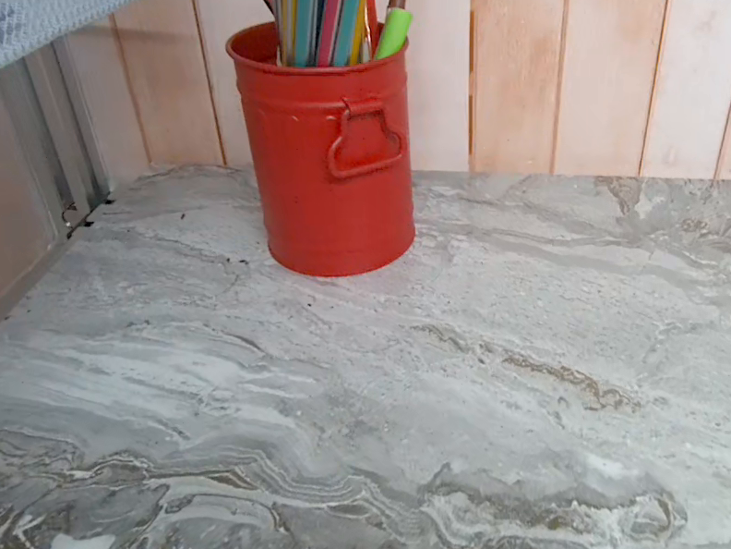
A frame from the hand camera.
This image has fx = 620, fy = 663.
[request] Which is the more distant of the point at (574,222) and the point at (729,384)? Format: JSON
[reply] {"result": "point at (574,222)"}
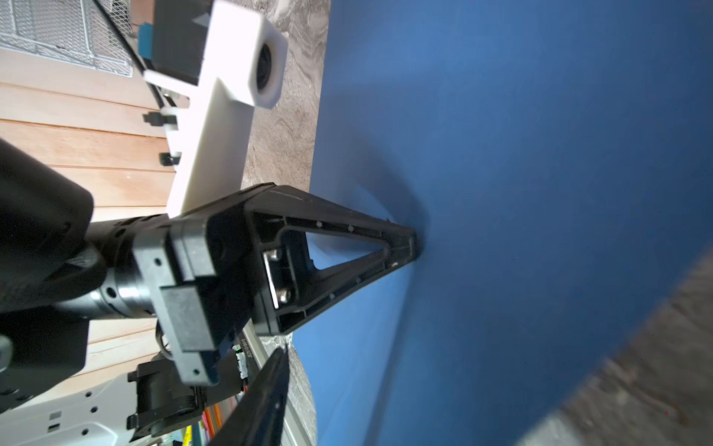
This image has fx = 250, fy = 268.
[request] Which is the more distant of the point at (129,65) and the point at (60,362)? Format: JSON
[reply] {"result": "point at (129,65)"}
